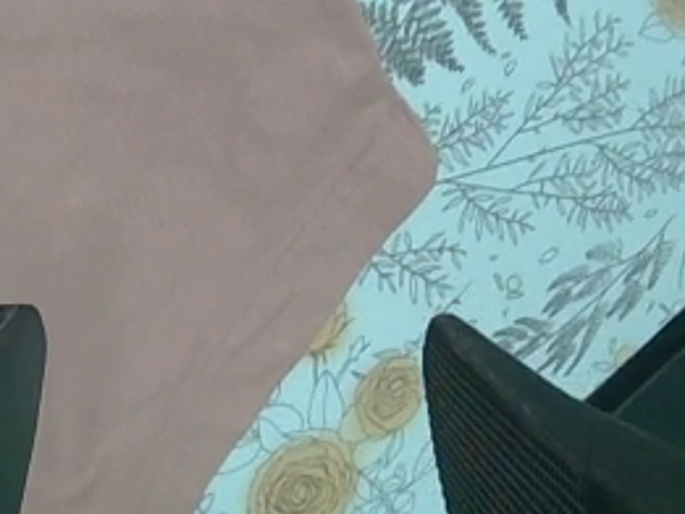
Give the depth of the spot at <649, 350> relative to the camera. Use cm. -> 40.0
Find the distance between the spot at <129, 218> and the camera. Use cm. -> 27.2
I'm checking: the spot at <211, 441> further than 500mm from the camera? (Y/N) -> N
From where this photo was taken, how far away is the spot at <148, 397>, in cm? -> 29.1
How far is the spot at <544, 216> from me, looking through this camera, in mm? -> 351
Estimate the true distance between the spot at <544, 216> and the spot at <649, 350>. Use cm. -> 8.4
